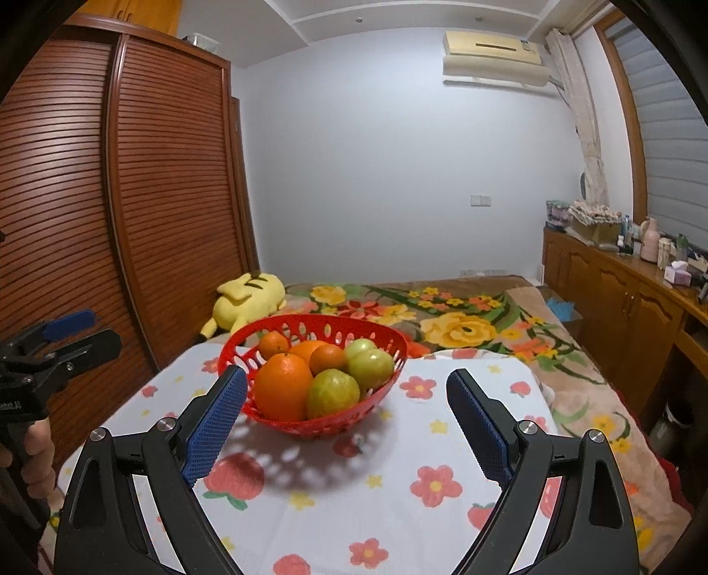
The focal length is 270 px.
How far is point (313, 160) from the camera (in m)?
2.035
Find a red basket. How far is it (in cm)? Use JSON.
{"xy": [298, 326], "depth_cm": 44.0}
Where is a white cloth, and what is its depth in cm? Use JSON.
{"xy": [357, 502], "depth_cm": 22.0}
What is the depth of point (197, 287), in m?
1.028
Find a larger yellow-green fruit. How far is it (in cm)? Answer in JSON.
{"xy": [332, 394], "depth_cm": 25.5}
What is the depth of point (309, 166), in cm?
206.0
